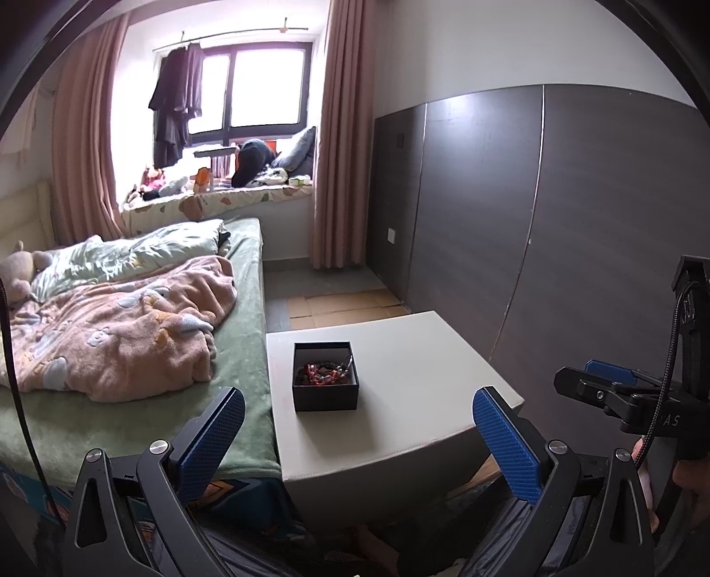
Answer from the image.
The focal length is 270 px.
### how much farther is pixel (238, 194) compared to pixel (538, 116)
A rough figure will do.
110 centimeters

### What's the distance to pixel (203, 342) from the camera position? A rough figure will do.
47 centimeters

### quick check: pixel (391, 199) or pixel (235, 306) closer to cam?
pixel (235, 306)

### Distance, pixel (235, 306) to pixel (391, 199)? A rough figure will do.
126 centimeters

